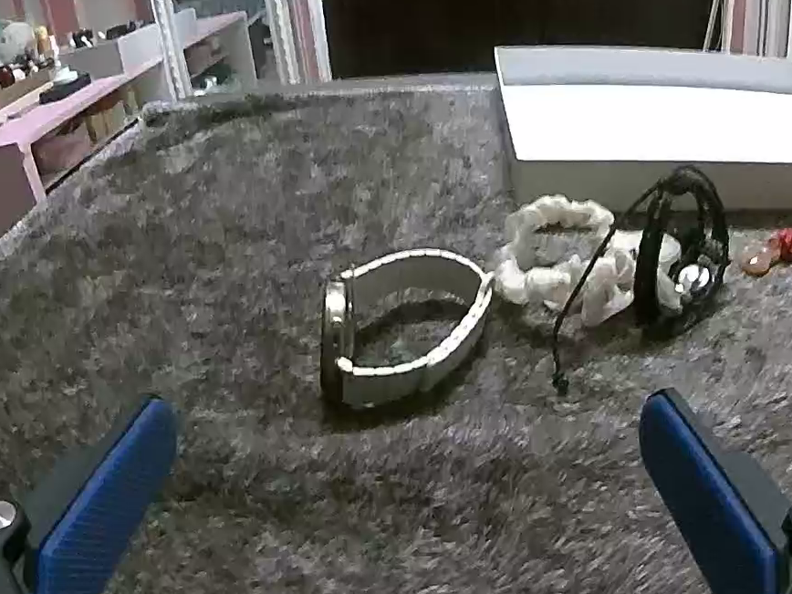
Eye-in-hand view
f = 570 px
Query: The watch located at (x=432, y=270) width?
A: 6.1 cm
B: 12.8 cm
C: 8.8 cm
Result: A
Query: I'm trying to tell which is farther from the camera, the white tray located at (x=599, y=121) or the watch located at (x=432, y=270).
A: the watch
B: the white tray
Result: B
